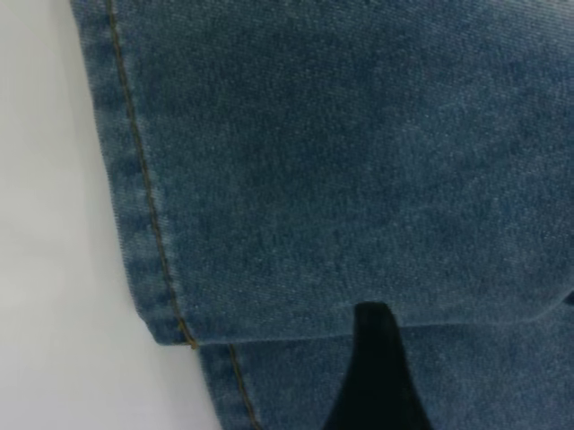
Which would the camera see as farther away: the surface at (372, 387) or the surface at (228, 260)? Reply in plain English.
In terms of distance to the camera, between the surface at (372, 387) and the surface at (228, 260) the larger belongs to the surface at (228, 260).
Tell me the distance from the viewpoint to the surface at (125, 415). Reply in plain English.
In camera coordinates, the surface at (125, 415) has a depth of 8.9 in.
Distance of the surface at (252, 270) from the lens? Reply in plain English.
The camera depth at the surface at (252, 270) is 7.9 in.
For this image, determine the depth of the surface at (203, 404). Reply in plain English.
The camera's distance to the surface at (203, 404) comes out to 9.0 in.
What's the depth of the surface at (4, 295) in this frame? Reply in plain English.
From the viewpoint of this photo, the surface at (4, 295) is 8.5 in away.
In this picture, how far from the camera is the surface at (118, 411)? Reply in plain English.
The distance from the camera to the surface at (118, 411) is 8.9 in.
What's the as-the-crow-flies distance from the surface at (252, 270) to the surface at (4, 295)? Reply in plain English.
Taking depth into account, the surface at (252, 270) and the surface at (4, 295) are 3.9 in apart.
